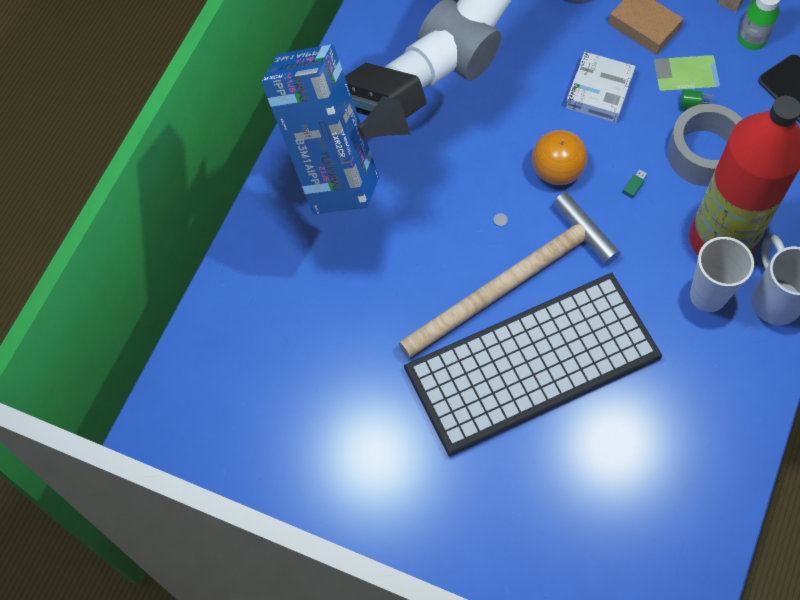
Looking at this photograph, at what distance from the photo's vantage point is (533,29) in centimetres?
170.6

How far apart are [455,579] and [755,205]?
1.863ft

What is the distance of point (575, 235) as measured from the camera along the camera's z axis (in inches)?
60.58

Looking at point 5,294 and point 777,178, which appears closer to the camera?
point 777,178

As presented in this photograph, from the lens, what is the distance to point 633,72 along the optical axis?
1.65 metres

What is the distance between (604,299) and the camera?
1.51m

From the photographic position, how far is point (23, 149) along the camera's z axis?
2529mm

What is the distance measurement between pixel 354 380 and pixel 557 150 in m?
0.40

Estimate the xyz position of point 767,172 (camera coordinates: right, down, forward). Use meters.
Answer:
(0.416, -0.144, 1.326)

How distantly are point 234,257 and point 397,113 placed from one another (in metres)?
0.35

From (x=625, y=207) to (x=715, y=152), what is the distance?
155 mm

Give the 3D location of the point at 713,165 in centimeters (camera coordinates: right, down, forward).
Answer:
(41.5, -17.8, 155.0)

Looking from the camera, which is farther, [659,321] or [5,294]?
[5,294]

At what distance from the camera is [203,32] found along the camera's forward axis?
61.31 inches

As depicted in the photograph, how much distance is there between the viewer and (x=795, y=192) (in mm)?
1585

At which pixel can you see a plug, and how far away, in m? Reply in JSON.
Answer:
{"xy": [634, 184], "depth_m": 1.585}

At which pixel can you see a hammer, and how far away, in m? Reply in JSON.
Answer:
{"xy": [518, 273], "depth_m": 1.518}

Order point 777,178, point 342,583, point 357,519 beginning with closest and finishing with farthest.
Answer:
point 342,583 → point 777,178 → point 357,519

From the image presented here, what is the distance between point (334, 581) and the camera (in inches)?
44.69
